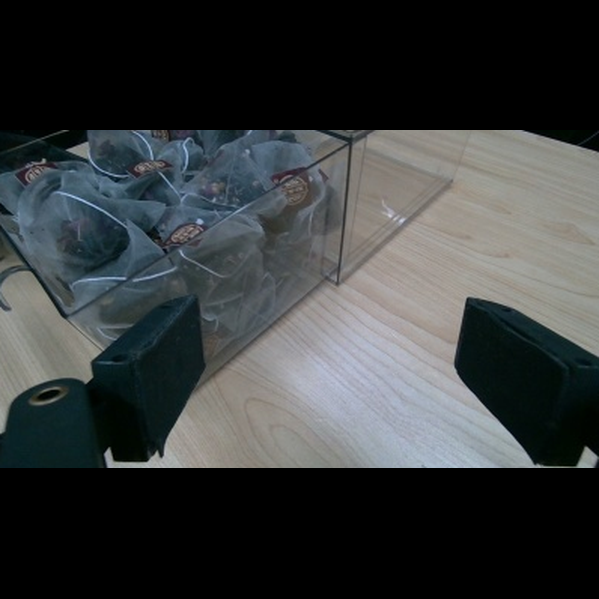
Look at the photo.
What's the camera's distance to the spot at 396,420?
approx. 181 mm

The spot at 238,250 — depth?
approx. 157 mm

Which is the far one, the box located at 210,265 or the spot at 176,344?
the box located at 210,265

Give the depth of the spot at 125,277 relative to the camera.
approx. 134 mm

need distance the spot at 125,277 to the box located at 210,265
approx. 35 mm

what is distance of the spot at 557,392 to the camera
approx. 63 mm

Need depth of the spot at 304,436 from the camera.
approx. 177 mm

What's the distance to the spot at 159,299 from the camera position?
approx. 138 mm

